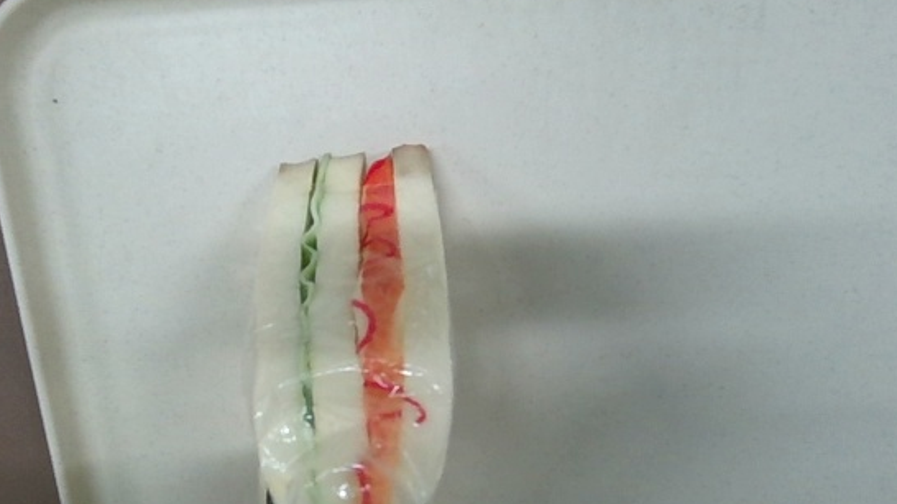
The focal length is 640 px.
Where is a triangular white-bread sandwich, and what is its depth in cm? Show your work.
Location: (349, 353)
Opposite edges: (253, 427), (450, 427)
Apparent size = 450 - 253 = 197 px
Real size ~ 4.4 cm
Distance from the camera = focal length * real size / apparent size = 640 * 4.4 / 197 = 14.3 cm
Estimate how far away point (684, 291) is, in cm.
20.8
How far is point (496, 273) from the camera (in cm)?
20.7
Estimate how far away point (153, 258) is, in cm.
20.7
